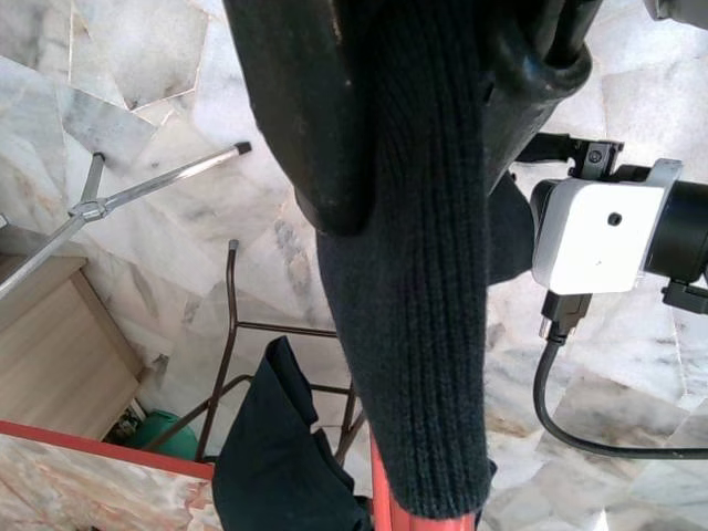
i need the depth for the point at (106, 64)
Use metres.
Approx. 1.010 metres
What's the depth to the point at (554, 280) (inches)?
Approx. 7.7 inches
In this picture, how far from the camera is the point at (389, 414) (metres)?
Approx. 0.067 metres
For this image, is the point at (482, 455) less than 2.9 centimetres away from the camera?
No
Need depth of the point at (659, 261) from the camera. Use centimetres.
Approx. 20.9 centimetres
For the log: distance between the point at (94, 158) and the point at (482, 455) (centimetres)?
Approx. 130.3 centimetres
